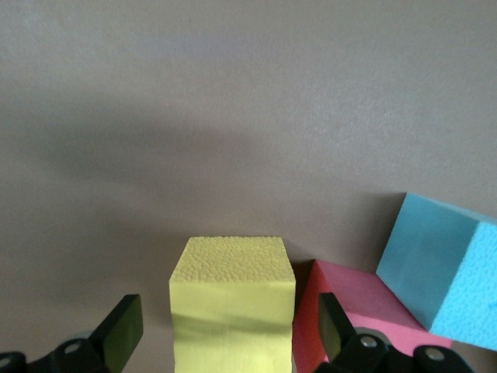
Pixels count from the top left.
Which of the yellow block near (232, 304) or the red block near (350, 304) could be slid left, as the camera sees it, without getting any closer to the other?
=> The yellow block
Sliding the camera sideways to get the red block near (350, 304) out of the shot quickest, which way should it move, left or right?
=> Left
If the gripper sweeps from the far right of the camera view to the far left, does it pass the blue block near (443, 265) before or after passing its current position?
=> Before
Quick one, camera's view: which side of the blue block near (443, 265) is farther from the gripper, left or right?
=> Right
